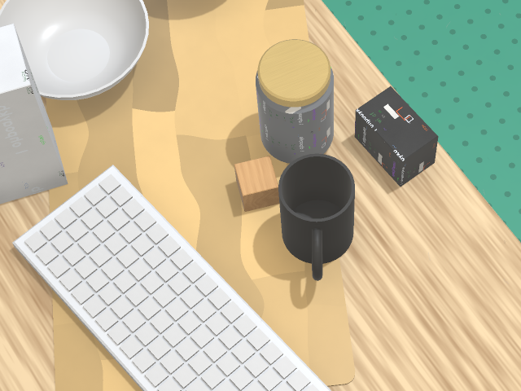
### How much distance separates the camera from the block at (257, 183)? I need it in meters. A rough figure will do.
~1.3 m

### In this picture, how far from the camera is the bowl at (78, 42)? I need it in meters. A rough figure will do.
~1.5 m

### Can you tell how far the spot at pixel (448, 52) is from the camera? I need it in meters. A rough figure will do.
~2.2 m

### Estimate depth: the spot at pixel (14, 134). I need it in meters. A rough figure will do.
~1.3 m

### what is distance between the bowl at (78, 42) and the jar at (295, 99)
I need it in meters. A rough figure will do.
~0.3 m

